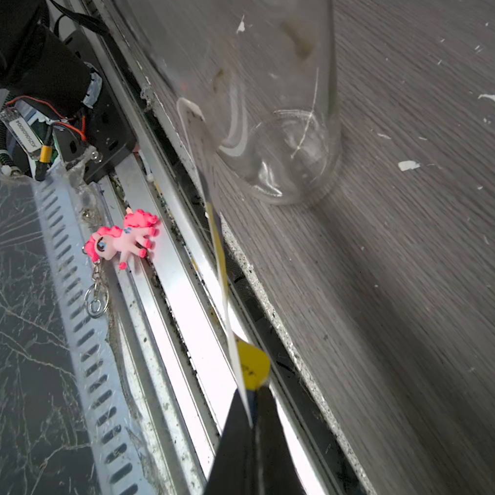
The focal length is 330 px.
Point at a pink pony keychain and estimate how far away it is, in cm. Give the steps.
Position in the image: (128, 241)
Endpoints: (94, 263), (157, 217)
Size in pixels = sqrt((157 - 94)^2 + (263 - 217)^2) = 78 px
Real size ≈ 5.8 cm
Depth = focal length * real size / size in pixels = 330 * 5.8 / 78 = 24.5 cm
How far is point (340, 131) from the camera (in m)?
0.22
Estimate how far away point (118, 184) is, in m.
0.29
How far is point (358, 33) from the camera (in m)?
0.24
